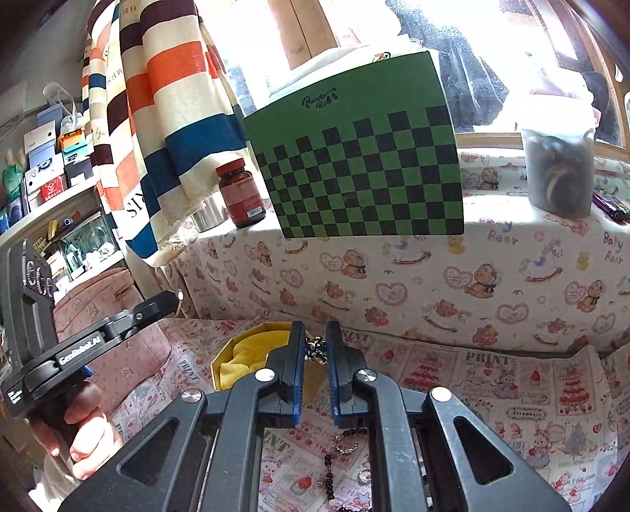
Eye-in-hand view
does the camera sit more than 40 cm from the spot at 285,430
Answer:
No
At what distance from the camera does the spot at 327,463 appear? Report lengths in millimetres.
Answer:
153
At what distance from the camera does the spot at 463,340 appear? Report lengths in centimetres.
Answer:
22.3
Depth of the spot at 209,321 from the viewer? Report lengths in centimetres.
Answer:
44.2
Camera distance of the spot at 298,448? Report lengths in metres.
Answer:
0.172
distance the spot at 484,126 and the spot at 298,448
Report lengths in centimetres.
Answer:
74.2
